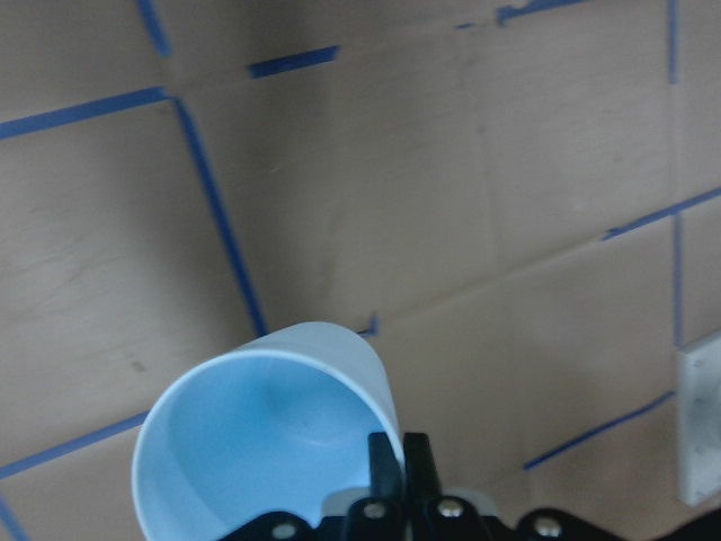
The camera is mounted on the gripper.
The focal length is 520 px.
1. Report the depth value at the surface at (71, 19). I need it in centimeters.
33.8cm
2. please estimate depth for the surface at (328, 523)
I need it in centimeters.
11.6cm
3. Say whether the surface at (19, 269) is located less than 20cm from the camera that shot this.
no
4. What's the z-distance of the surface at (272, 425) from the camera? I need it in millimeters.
206mm
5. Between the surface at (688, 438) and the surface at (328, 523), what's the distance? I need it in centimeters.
77.1cm
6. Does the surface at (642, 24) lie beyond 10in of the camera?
yes
